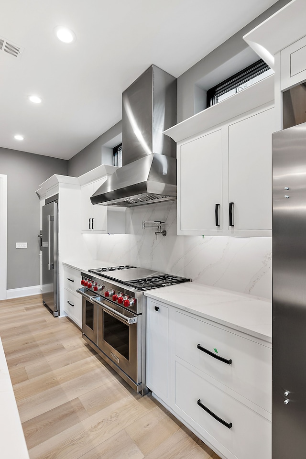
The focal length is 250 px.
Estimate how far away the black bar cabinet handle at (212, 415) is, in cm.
145.6
